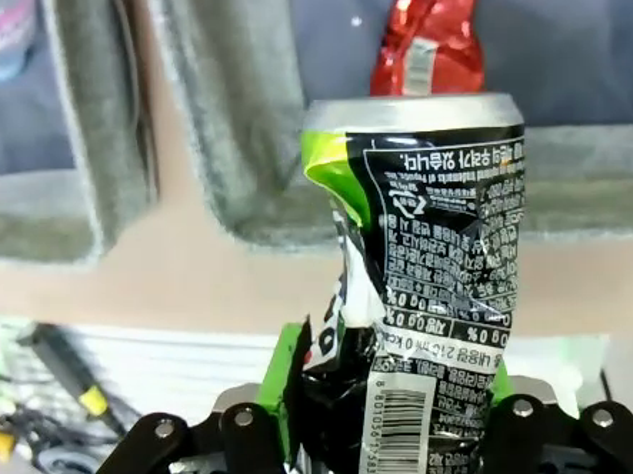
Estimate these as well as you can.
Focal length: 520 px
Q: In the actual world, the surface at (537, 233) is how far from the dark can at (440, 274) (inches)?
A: Best guess: 6.5 in.
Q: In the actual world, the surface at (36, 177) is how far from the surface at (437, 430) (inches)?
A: Best guess: 14.2 in.
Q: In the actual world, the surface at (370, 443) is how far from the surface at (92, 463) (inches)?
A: Best guess: 33.2 in.
